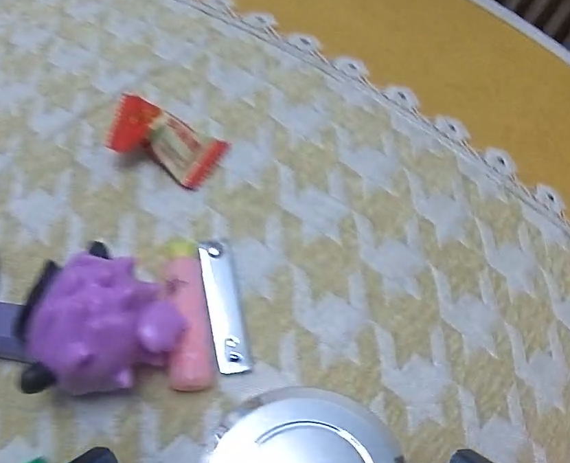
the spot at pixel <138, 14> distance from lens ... 310 millimetres
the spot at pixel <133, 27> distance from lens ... 301 millimetres
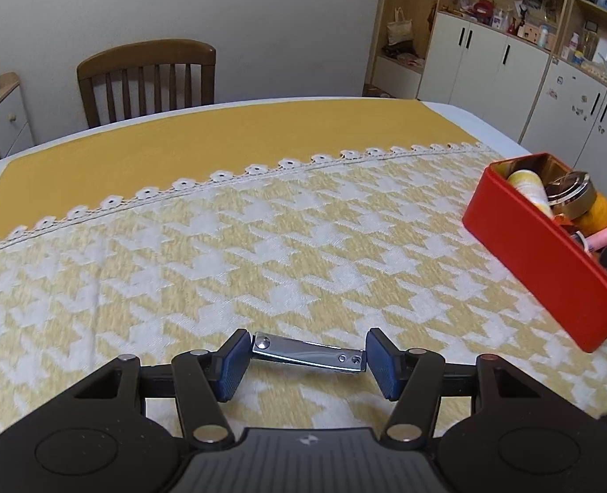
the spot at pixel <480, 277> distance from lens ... 233 millimetres
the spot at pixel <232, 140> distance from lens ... 343 millimetres
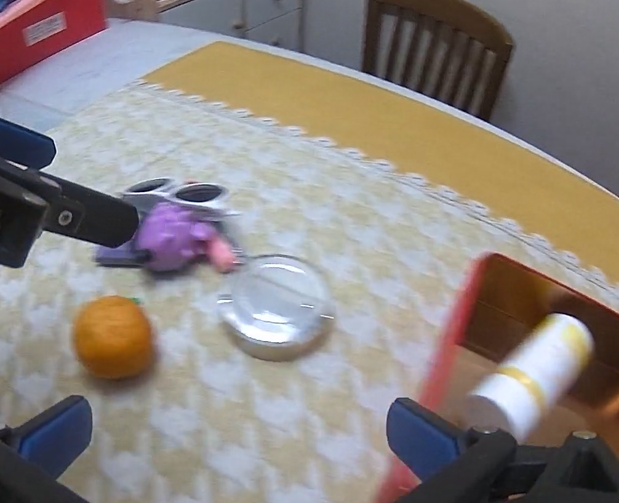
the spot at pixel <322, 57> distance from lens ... 1309 millimetres
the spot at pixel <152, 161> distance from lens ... 429 millimetres
